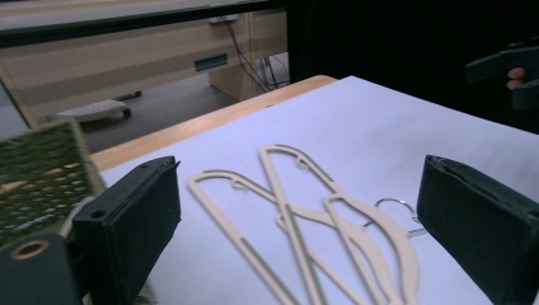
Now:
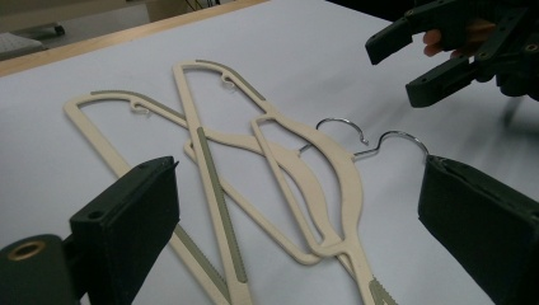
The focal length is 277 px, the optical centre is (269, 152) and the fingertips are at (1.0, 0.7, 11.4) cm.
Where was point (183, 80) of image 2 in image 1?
[269, 163]
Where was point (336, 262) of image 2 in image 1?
out of view
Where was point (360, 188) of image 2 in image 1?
[415, 261]
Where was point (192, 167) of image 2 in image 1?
[284, 236]
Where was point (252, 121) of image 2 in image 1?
[325, 199]
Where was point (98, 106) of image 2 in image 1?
[208, 182]
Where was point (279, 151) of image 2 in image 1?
[348, 226]
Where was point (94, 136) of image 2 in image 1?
[212, 208]
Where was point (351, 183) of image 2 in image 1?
[408, 256]
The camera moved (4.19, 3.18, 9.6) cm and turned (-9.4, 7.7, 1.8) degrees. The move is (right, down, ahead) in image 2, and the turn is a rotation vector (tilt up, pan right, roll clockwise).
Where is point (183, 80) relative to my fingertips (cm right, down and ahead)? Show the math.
In image 1: (269, 163)
Lens distortion: small
Corrected for the turn = (269, 163) rotated by (9.4, -7.7, -1.8) degrees = (231, 118)
Parallax in x = 231 − 183 = 48 px
Pixels from centre = 231 − 269 = -38 px
Depth = (focal length × move right − pixels from centre × move ahead) / parallax = (277 × 4.19 − (-38) × 9.6) / 48 = (1160.63 − (-364.8)) / 48 = 1525.43 / 48 = 31.8 cm
Right of the camera = (x − centre x) × depth / focal length = (183 − 269) × 31.8 / 277 = -9.9 cm
Down from the camera = (y − centre y) × depth / focal length = (80 − 152) × 31.8 / 277 = -8.3 cm
Offset = (right, down, depth) − fingertips = (-9.9, -8.3, 31.8) − (1.0, 0.7, 11.4) = (-10.9, -9.0, 20.4) cm
Is that point where the fingertips would close? no
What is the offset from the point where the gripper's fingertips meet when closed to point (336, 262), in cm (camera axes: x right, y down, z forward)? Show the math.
In image 1: out of view, so can't triangulate
Depth by eye ≈ 18.5 cm
Right of the camera = (x − centre x) × depth / focal length = (336 − 269) × 18.5 / 277 = 4.5 cm
Down from the camera = (y − centre y) × depth / focal length = (262 − 152) × 18.5 / 277 = 7.3 cm
Offset = (right, down, depth) − fingertips = (4.5, 7.3, 18.5) − (1.0, 0.7, 11.4) = (3.5, 6.6, 7.1) cm
Is that point where the fingertips would close? no
